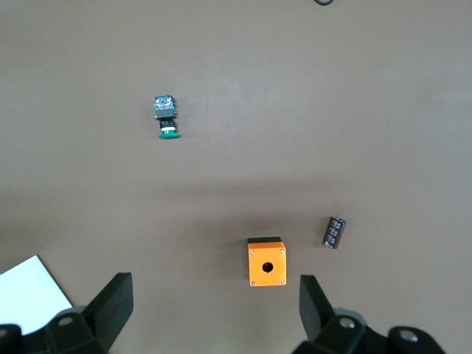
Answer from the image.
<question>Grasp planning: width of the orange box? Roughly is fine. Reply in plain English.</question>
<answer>The orange box: about 7 centimeters.</answer>
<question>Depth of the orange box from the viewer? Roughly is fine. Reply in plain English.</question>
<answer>Close to 56 centimeters.</answer>
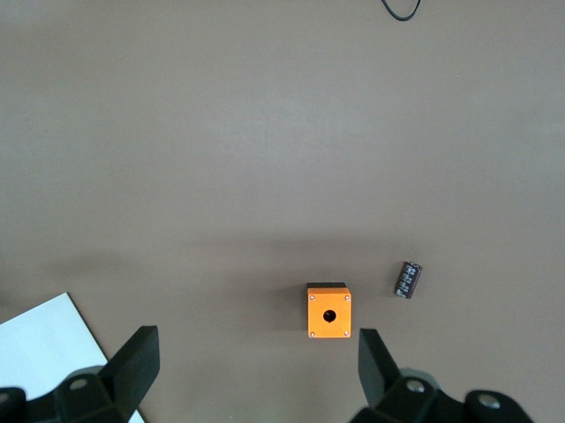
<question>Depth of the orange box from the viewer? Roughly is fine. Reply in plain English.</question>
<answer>Close to 58 centimeters.</answer>
